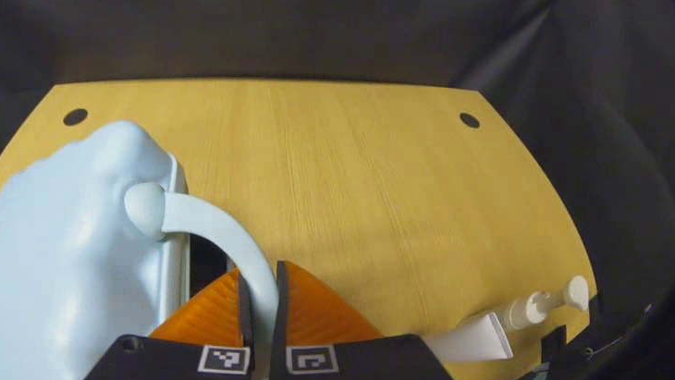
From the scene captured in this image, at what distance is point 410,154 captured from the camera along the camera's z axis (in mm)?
510

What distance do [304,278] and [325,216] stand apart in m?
0.268

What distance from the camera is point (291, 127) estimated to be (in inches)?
19.38

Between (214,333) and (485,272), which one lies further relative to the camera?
(485,272)

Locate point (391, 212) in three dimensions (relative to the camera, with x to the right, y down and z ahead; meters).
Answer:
(0.079, 0.038, 0.427)

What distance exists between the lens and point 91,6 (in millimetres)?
279

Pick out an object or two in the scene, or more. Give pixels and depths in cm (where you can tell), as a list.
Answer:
- white tube (465, 343)
- wooden table (373, 177): 46.0 cm
- white pump bottle (533, 306)

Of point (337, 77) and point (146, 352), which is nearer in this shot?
point (146, 352)

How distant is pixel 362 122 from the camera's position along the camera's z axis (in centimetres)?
53.9

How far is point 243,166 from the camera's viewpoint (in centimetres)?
42.0

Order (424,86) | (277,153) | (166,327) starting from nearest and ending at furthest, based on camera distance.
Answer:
1. (166,327)
2. (277,153)
3. (424,86)

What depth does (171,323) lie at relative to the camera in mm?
85

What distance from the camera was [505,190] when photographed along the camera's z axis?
1.672 feet

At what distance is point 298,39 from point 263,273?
1.711 ft

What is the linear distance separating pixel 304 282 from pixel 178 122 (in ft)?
1.448

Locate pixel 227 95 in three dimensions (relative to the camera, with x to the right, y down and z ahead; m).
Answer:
(-0.208, -0.203, 0.508)

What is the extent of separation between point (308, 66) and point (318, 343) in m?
0.588

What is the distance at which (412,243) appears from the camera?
1.313 ft
